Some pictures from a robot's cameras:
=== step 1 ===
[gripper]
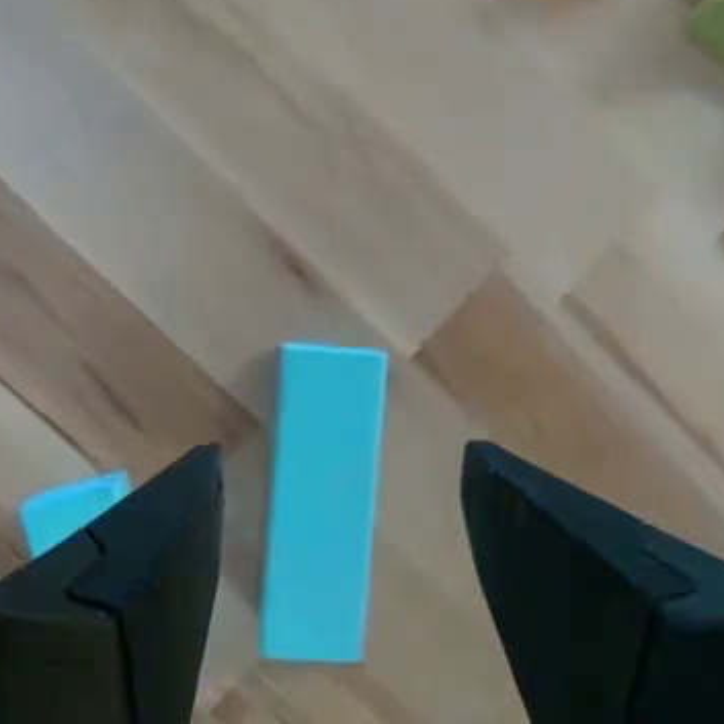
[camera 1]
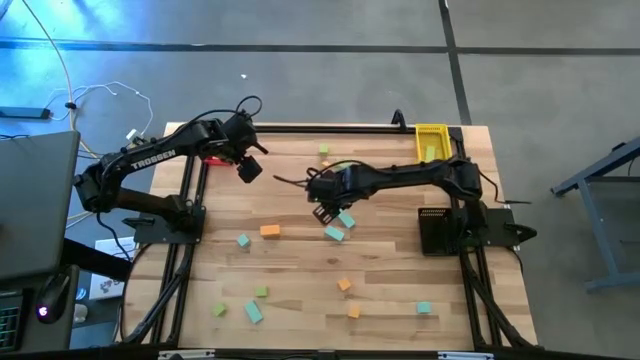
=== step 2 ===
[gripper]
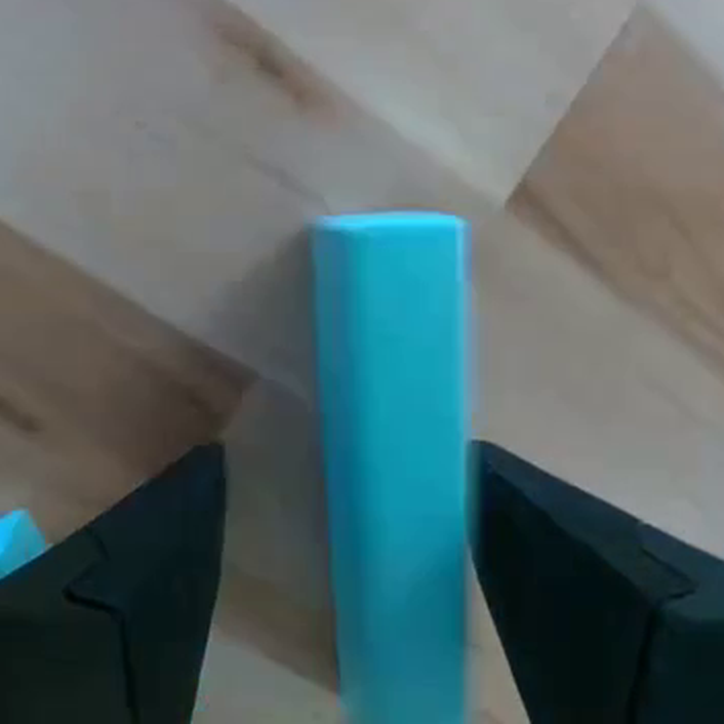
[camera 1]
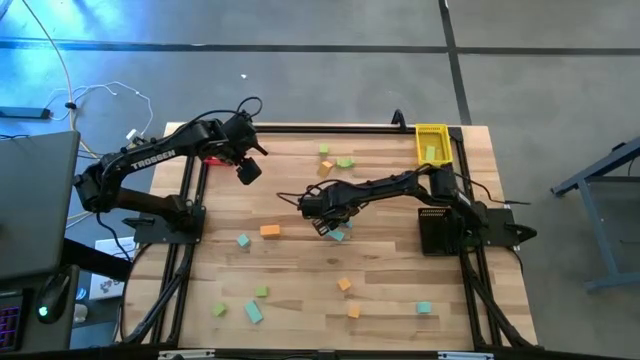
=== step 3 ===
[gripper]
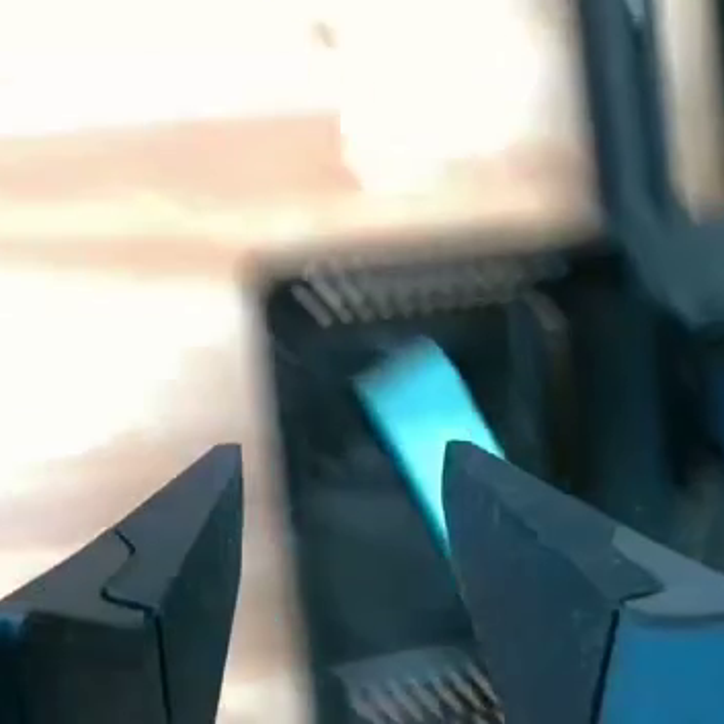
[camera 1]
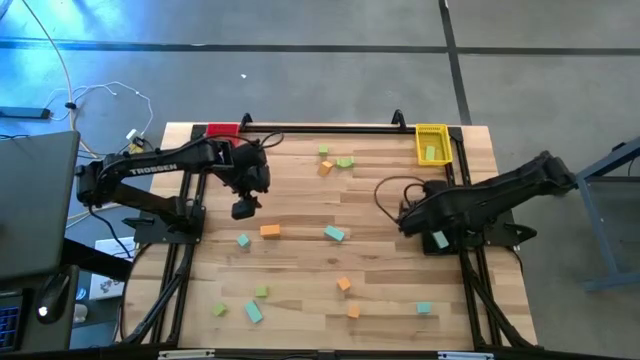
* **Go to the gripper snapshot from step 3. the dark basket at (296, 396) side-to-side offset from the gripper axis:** Left by 0.8 centimetres.
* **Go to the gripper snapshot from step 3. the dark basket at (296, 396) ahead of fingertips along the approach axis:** 11.9 centimetres.
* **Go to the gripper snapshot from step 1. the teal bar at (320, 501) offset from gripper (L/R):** Left by 0.1 centimetres.
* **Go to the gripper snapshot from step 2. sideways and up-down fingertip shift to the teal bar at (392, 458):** Right by 0.4 centimetres; up by 1.0 centimetres.
